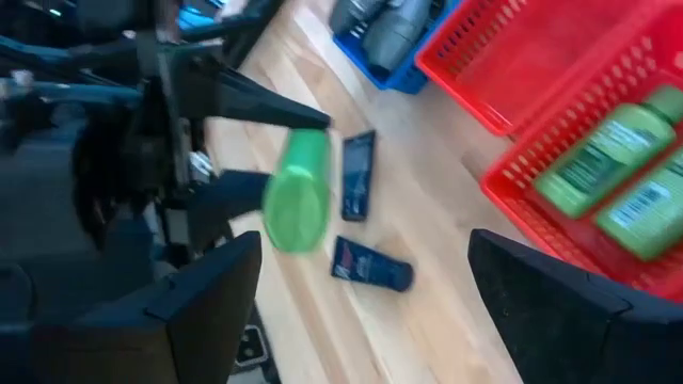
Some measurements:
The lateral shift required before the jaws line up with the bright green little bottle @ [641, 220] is 17.0 centimetres to the right.
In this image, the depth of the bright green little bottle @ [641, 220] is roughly 20.6 centimetres.
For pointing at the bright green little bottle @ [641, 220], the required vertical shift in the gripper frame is down.
